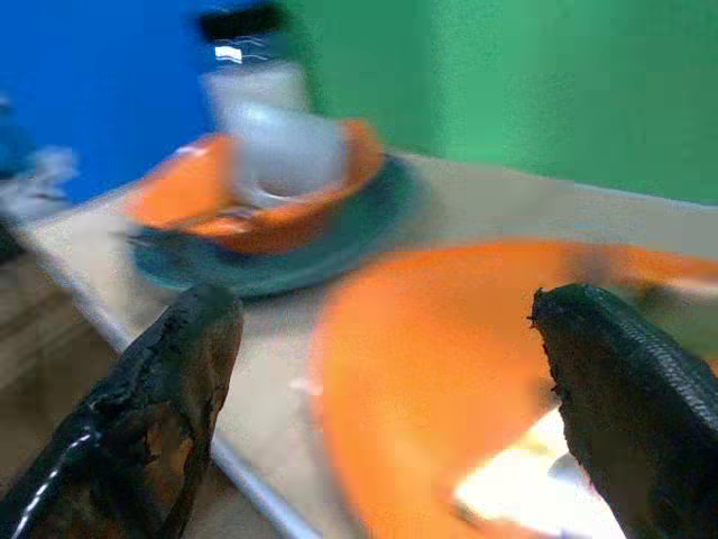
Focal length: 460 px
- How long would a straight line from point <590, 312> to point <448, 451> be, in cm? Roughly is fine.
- 13 cm
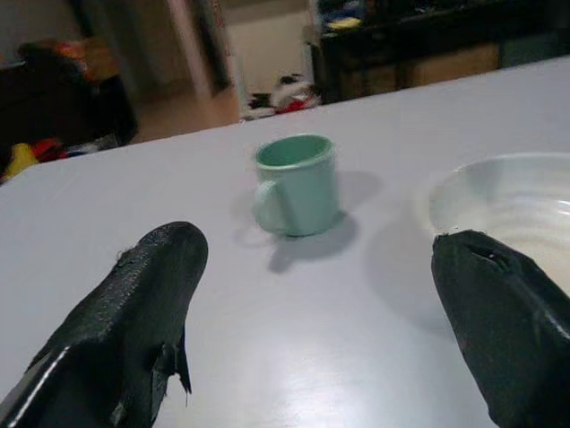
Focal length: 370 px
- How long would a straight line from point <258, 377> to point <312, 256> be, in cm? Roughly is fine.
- 12 cm
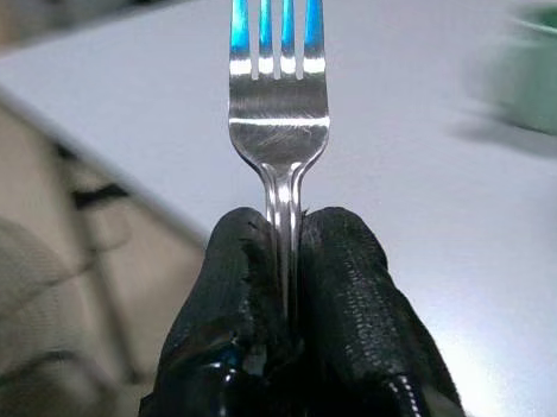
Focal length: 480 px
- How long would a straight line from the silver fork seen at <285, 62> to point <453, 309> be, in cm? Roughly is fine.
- 19 cm
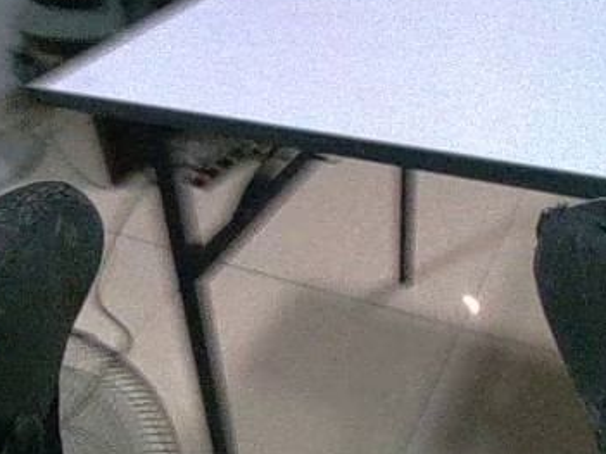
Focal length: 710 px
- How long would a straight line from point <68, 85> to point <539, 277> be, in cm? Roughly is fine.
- 54 cm
